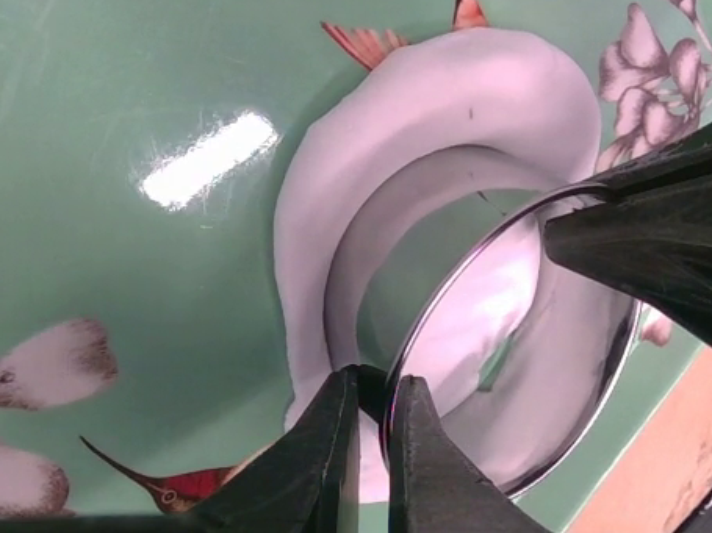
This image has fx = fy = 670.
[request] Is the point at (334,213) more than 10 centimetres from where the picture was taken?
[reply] Yes.
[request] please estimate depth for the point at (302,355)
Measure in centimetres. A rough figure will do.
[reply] Roughly 16 centimetres from the viewpoint.
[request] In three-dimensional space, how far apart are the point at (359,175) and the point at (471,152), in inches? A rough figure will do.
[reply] The distance is about 1 inch.
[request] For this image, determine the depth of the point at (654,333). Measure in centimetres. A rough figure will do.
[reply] The depth is 25 centimetres.
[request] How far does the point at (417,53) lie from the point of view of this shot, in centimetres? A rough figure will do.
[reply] It's roughly 15 centimetres from the lens.
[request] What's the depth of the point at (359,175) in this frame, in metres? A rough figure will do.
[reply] Close to 0.15 metres.
